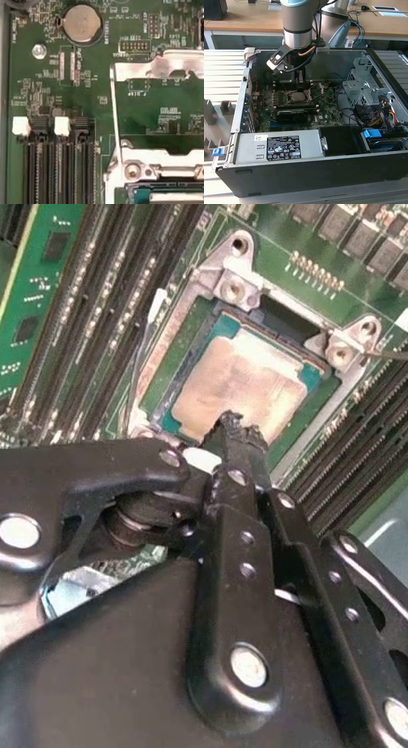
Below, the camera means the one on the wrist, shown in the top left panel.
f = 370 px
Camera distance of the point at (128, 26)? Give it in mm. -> Approximately 202 millimeters
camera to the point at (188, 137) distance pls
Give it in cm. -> Approximately 19 centimeters
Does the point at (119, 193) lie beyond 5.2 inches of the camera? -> Yes
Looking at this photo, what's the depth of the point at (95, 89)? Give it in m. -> Approximately 0.20 meters
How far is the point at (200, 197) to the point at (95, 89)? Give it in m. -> Approximately 0.08 meters
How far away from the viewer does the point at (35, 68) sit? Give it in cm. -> Approximately 21 centimeters
